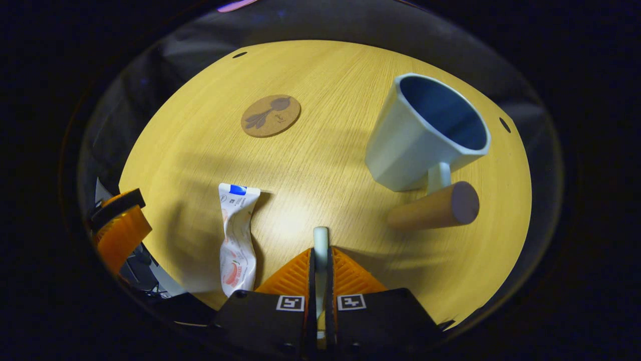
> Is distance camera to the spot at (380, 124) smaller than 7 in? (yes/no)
yes
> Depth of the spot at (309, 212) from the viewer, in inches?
roughly 6.1 in
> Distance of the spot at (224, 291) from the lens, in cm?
roughly 11.6 cm
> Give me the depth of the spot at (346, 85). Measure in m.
roughly 0.203 m
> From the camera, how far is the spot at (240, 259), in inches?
roughly 5.0 in
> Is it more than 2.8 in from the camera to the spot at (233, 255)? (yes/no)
yes
